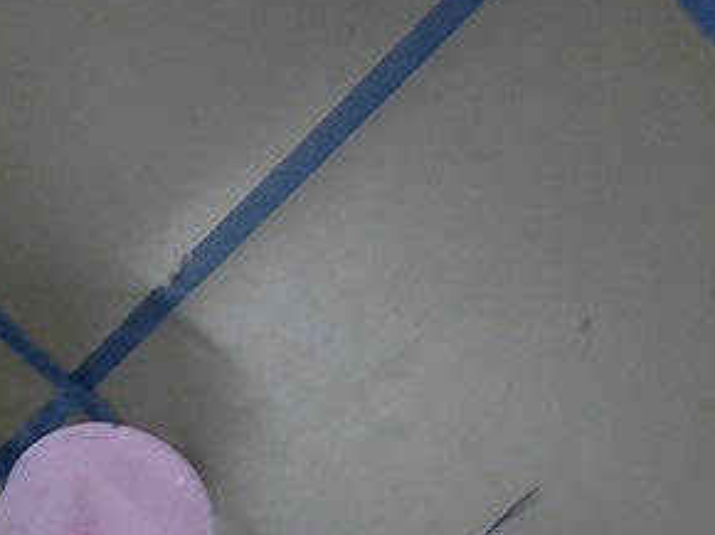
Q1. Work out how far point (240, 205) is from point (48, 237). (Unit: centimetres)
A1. approximately 7.1 cm

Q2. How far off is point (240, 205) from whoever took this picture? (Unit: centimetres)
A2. approximately 39.6 cm

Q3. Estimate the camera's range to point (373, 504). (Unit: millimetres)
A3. approximately 434 mm

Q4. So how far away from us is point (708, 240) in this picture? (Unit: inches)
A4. approximately 15.5 in

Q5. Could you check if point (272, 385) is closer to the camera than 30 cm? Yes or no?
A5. no

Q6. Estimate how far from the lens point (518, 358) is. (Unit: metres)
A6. approximately 0.410 m

